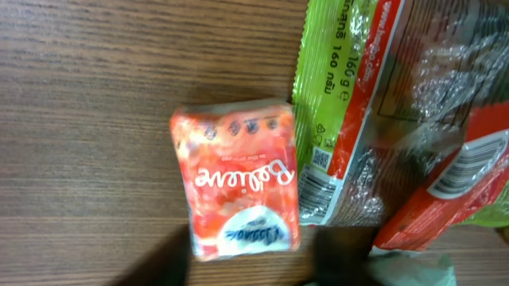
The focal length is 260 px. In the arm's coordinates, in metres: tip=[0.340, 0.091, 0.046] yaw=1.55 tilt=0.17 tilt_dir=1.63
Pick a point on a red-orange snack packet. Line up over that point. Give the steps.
Red-orange snack packet: pixel (234, 137)
Spot straight below the gripper: (245, 210)
Offset right in the image ≈ -0.004 m
Offset up in the image ≈ 0.030 m
Image right, in the arm's axes = (cos(yaw), sin(yaw)) = (cos(1.55), sin(1.55)) = (0.021, 1.000)
Image up, in the arm's axes = (-sin(yaw), cos(yaw)) = (-1.000, 0.021)
Move = offset right × image right + offset up × image up = -0.004 × (0.021, 1.000) + 0.030 × (-1.000, 0.021) = (-0.030, -0.003) m
Target = tip + move = (0.340, 0.091) + (-0.030, -0.003) = (0.310, 0.088) m
Distance to move = √((-0.030)² + (-0.003)²) = 0.030 m
Lined up already (within 0.02 m)? 0.030 ≥ 0.02, so no
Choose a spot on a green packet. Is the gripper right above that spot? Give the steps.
Green packet: pixel (348, 25)
Spot straight below the gripper: (245, 210)
Offset right in the image ≈ 0.049 m
Offset up in the image ≈ 0.072 m
Image right, in the arm's axes = (cos(yaw), sin(yaw)) = (cos(1.55), sin(1.55)) = (0.021, 1.000)
Image up, in the arm's axes = (-sin(yaw), cos(yaw)) = (-1.000, 0.021)
Move = offset right × image right + offset up × image up = 0.049 × (0.021, 1.000) + 0.072 × (-1.000, 0.021) = (-0.071, 0.051) m
Target = tip + move = (0.340, 0.091) + (-0.071, 0.051) = (0.269, 0.142) m
Distance to move = √((-0.071)² + 0.051²) = 0.087 m
Lined up (within 0.02 m)? 0.087 ≥ 0.02, so no
